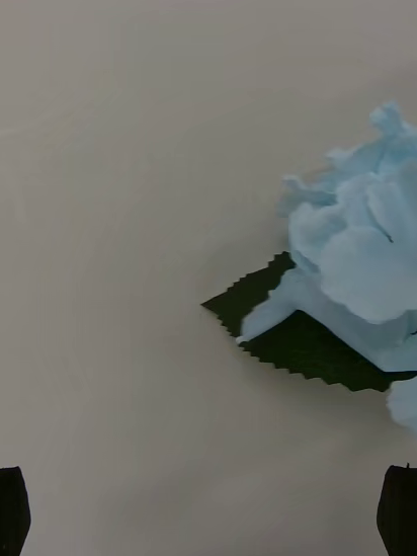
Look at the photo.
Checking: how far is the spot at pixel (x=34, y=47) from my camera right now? 20 cm.
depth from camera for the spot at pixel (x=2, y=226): 18 cm.
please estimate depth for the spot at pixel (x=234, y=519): 18 cm.
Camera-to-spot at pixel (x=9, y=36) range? 19 cm.
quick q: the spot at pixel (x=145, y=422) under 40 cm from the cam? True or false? True.
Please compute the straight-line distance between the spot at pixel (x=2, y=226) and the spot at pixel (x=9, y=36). 10 cm.
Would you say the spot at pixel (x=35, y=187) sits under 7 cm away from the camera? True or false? False.
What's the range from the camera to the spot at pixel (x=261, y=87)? 21 cm.
